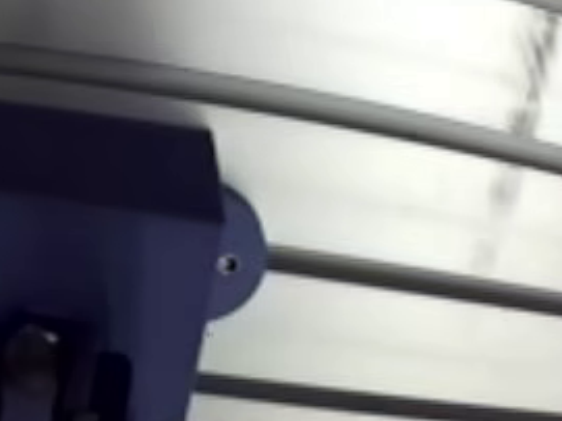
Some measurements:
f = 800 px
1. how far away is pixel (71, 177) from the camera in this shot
17.7 centimeters
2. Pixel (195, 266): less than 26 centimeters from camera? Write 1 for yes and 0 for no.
1
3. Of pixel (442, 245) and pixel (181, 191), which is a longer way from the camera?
pixel (442, 245)
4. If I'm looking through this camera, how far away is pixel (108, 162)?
19.0 centimeters
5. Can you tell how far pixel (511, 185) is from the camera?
24.9 centimeters
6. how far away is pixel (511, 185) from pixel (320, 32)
7.9 centimeters
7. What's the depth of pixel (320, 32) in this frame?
22.4 centimeters
